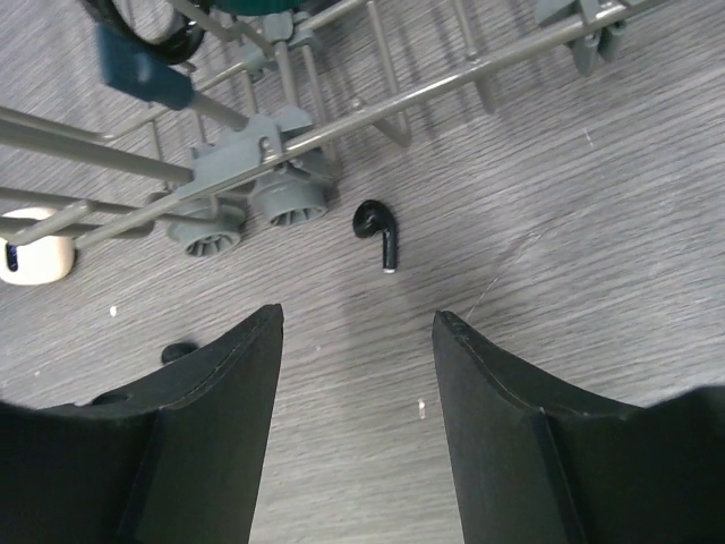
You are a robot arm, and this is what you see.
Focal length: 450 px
Check whether pixel column 334, row 366 lies at a greater depth than pixel column 610, row 243. Write 1 for yes and 0 for no.
1
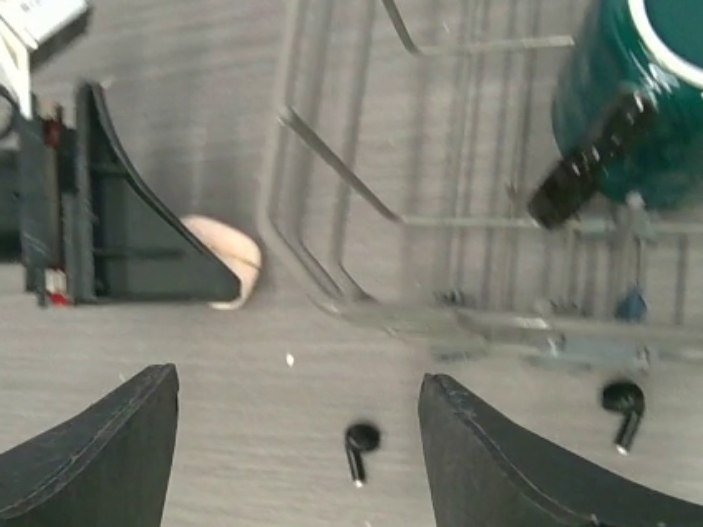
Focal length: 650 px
Check whether pixel column 677, row 247 lies at a greater depth than pixel column 322, row 319. Write 1 for yes and 0 for no.
0
